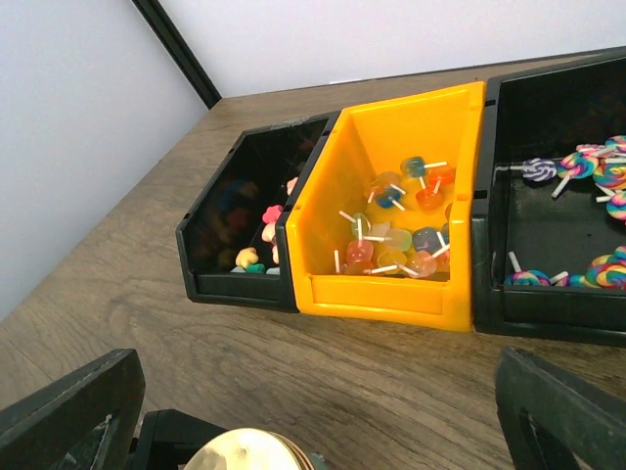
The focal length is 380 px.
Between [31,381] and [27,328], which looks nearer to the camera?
[31,381]

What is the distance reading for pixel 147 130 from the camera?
2.370 ft

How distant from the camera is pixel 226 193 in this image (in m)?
0.38

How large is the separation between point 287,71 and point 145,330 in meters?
0.48

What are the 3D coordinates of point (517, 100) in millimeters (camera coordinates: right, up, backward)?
(153, 99, -279)

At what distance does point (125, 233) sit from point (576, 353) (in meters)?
0.55

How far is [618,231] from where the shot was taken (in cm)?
24.2

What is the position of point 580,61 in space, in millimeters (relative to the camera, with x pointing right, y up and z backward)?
(181, 117, -254)

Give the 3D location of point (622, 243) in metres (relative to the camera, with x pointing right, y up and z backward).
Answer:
(0.195, -0.005, -0.236)

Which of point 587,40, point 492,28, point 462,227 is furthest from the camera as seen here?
point 492,28

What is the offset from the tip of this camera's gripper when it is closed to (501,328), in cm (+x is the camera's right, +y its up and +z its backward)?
(10.3, -1.7, -11.3)

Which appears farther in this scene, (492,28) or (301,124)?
(492,28)

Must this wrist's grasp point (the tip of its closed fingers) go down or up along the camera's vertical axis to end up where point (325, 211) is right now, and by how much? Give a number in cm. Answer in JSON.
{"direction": "up", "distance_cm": 5.2}

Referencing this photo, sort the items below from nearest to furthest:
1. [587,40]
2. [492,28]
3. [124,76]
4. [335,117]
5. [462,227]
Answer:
1. [462,227]
2. [335,117]
3. [587,40]
4. [492,28]
5. [124,76]

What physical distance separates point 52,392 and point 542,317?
213 mm

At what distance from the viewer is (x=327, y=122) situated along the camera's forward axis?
0.34 metres

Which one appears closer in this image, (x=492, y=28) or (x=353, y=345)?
(x=353, y=345)

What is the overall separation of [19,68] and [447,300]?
0.68 m

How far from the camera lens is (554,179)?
0.950 ft

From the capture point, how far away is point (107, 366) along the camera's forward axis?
8.0 cm

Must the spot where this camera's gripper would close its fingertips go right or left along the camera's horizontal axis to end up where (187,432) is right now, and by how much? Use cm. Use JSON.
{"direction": "left", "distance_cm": 7.4}

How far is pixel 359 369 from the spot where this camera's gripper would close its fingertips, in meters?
0.18

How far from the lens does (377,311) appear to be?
247mm

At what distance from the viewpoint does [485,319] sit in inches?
8.32

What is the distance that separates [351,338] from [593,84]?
241 millimetres

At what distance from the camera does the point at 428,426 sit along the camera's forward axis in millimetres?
221

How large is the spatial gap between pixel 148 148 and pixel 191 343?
1.659 feet
